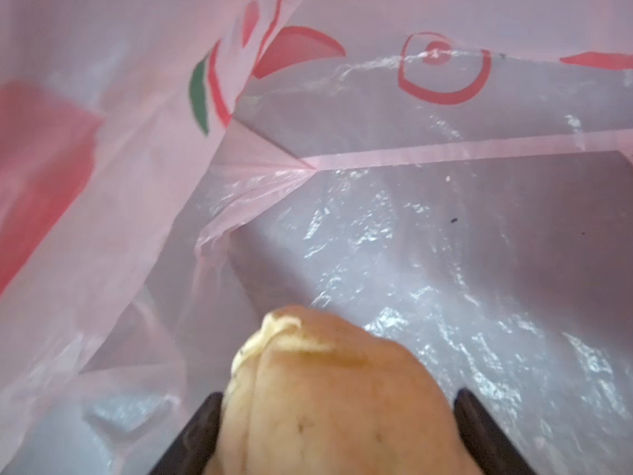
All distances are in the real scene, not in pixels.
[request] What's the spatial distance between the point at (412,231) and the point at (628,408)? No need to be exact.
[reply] About 12 cm.
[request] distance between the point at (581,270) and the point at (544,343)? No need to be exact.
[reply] About 4 cm.
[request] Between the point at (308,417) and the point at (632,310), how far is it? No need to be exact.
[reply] About 18 cm.
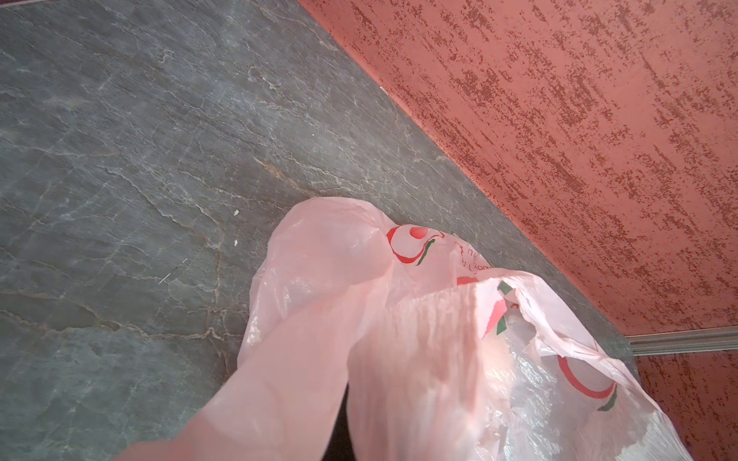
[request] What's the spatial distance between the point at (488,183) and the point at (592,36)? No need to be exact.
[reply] About 26 cm.
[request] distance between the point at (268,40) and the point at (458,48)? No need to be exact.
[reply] About 30 cm.
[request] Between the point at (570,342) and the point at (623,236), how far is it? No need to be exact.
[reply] About 52 cm.
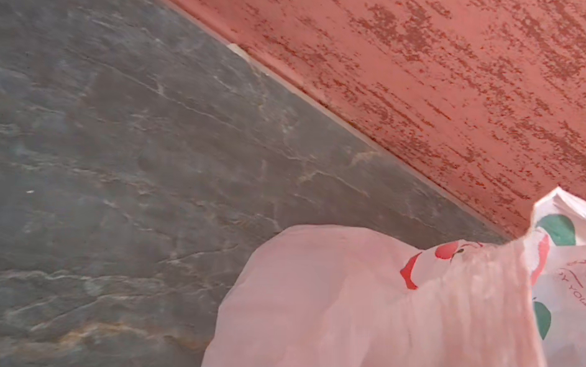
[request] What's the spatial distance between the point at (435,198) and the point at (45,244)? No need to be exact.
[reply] About 34 cm.
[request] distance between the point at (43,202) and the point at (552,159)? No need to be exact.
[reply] About 44 cm.
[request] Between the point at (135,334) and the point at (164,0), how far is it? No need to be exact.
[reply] About 30 cm.
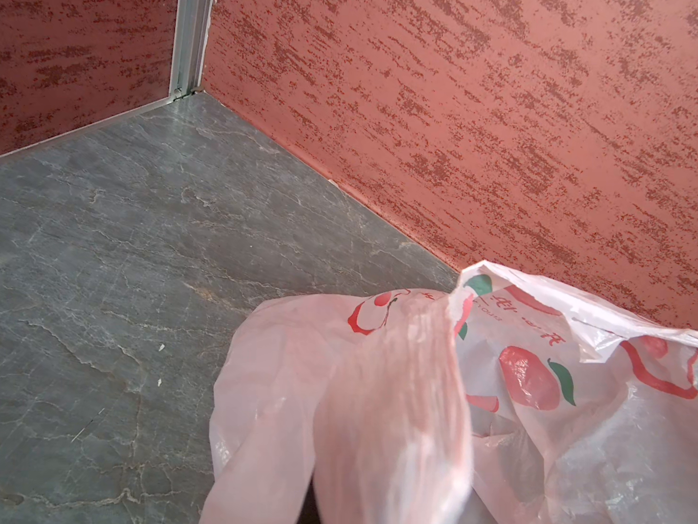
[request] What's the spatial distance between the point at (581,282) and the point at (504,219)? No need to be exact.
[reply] About 17 cm.
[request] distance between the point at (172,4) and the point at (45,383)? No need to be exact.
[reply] About 49 cm.
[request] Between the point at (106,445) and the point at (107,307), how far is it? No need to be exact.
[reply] About 11 cm.
